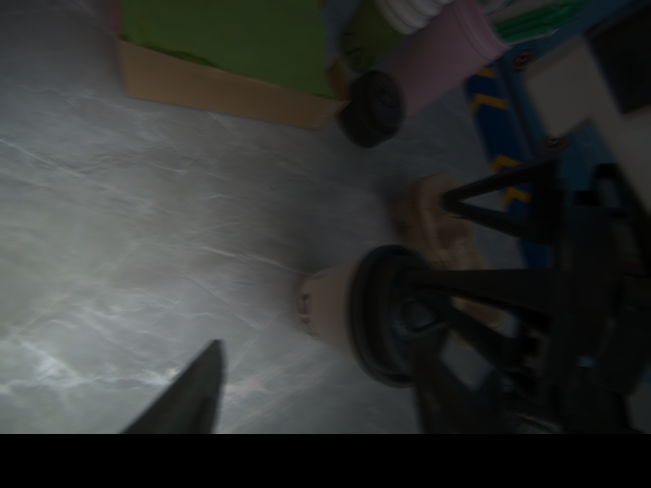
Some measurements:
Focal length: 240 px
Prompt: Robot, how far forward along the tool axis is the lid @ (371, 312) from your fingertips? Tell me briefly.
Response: About 2 inches, forward only.

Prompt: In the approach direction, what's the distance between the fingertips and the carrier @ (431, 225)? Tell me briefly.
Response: Around 8 inches to go.

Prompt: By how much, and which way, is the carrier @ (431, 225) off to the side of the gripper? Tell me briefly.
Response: Something like 5 inches right.

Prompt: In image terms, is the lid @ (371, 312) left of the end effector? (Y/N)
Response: N.

